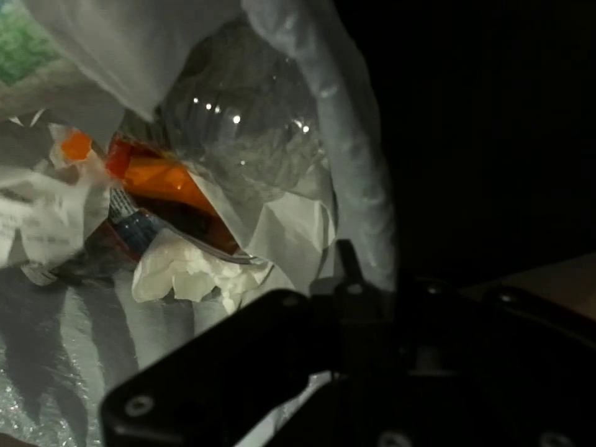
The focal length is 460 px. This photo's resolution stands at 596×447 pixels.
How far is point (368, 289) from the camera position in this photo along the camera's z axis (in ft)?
0.427

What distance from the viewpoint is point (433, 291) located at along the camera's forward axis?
130mm

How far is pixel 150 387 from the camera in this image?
3.47 inches

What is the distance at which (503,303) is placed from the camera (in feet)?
0.399

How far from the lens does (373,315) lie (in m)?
0.113

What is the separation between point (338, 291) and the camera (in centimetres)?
12.8

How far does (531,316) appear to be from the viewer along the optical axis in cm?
11.7

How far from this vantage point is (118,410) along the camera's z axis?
8.1 centimetres
